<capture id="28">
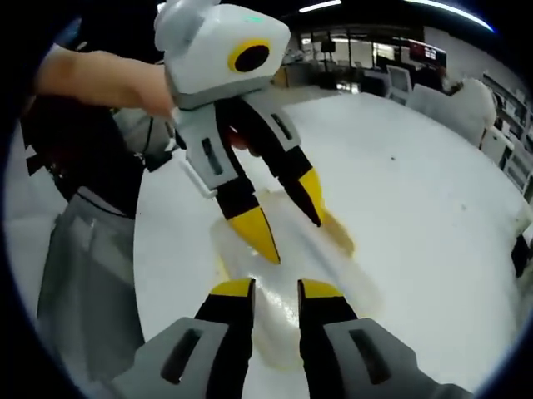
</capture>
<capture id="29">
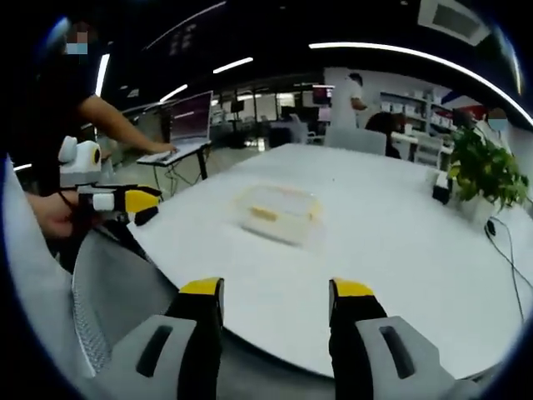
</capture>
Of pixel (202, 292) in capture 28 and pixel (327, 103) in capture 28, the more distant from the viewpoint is pixel (327, 103) in capture 28.
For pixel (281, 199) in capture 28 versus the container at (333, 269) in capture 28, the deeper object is pixel (281, 199) in capture 28.
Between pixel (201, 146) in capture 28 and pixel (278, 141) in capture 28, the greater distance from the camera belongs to pixel (278, 141) in capture 28.
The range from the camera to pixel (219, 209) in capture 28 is 0.306 meters.
